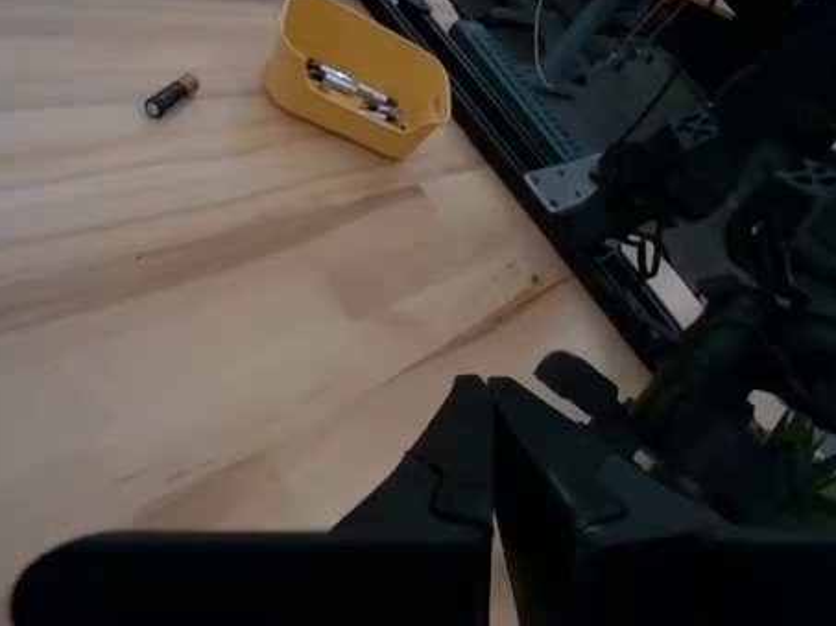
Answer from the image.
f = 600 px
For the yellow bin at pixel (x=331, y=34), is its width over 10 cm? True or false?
true
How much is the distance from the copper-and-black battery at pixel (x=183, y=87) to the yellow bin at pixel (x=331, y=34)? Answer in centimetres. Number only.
15.4
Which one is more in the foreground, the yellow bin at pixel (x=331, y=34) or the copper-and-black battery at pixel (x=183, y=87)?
copper-and-black battery
